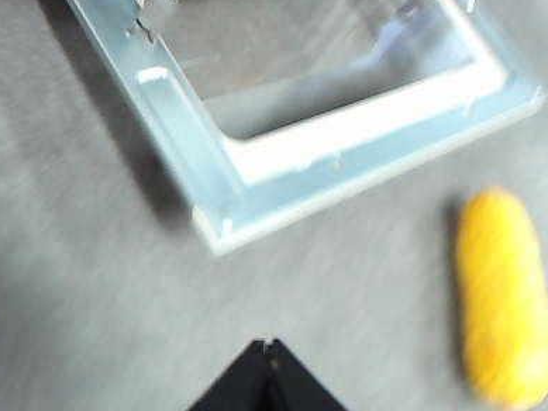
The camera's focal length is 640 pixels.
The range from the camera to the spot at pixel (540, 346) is 343 millimetres.
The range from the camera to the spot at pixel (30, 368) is 249 millimetres.
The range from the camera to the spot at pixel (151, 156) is 320 millimetres.
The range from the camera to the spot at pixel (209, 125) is 291 millimetres.
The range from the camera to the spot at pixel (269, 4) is 413 millimetres.
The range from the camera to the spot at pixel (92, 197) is 294 millimetres.
